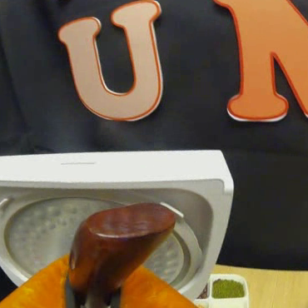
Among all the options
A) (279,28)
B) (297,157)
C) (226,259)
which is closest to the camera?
(279,28)

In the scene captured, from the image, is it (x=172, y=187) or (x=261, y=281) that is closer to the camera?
(x=172, y=187)

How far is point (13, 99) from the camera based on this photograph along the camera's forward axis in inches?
28.40

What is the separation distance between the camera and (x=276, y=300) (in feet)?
1.44

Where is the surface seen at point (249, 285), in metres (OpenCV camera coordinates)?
(0.232, 0.329, 0.505)

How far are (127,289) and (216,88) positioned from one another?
46.5 cm

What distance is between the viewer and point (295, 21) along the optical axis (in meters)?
0.38

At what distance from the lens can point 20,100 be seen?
0.74 meters

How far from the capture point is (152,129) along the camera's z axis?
1.927ft

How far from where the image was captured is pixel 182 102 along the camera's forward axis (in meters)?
0.54

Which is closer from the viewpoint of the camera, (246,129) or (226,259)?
(246,129)

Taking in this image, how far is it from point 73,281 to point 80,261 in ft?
0.07

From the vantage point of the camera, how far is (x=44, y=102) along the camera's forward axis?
2.308 ft

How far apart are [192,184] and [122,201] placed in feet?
0.17

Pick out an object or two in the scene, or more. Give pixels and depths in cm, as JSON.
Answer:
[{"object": "cooker", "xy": [95, 195], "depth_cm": 18.5}]

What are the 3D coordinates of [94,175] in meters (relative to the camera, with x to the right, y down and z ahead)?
(-0.039, 0.017, 0.175)

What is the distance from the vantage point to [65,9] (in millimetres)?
564

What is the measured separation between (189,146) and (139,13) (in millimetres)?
340
